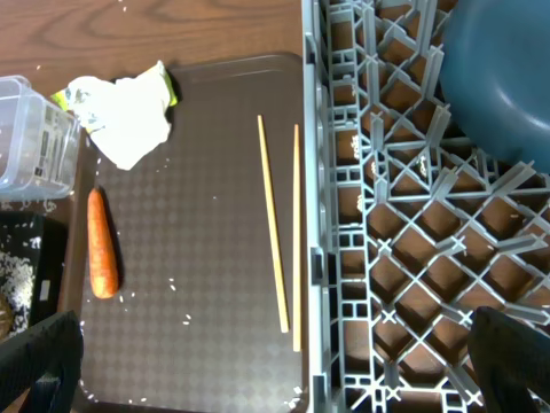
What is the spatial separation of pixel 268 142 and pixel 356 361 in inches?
9.68

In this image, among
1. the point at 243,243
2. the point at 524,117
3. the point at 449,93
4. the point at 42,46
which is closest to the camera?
the point at 524,117

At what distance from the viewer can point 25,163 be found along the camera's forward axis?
41.4cm

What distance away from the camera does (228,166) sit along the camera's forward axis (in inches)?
16.95

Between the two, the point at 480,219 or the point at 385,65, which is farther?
the point at 385,65

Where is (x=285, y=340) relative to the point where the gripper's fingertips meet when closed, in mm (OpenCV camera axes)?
(10, 101, 282)

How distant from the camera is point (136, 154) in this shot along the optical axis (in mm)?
462

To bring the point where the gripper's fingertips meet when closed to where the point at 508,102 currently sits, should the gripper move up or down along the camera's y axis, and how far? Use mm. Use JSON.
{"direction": "up", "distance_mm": 114}

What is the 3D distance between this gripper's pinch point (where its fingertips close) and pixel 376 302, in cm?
27.9

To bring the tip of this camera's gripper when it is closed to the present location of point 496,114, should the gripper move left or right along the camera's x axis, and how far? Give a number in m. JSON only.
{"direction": "right", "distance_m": 0.172}

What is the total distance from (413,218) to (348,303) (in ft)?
0.334

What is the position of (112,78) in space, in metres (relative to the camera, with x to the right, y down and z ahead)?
(-0.222, -0.175, 0.509)

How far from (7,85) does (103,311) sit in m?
0.286

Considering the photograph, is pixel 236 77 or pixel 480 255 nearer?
pixel 480 255

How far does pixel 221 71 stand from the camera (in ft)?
1.501

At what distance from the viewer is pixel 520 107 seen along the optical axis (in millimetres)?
276

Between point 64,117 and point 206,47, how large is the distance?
0.660 ft

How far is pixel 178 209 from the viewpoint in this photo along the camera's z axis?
43.8 centimetres

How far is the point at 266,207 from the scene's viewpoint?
409 mm

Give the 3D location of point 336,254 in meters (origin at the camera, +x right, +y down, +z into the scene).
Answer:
(0.060, 0.046, 0.363)

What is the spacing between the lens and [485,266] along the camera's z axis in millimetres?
329

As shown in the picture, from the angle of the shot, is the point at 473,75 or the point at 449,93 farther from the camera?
the point at 449,93

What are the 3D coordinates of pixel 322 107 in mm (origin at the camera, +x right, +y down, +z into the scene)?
(44, -92, 344)

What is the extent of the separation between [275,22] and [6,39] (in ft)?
1.457

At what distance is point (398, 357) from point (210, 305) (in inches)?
7.78

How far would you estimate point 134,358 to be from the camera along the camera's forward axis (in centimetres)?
41.9

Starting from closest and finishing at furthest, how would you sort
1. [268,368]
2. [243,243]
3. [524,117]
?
1. [524,117]
2. [268,368]
3. [243,243]
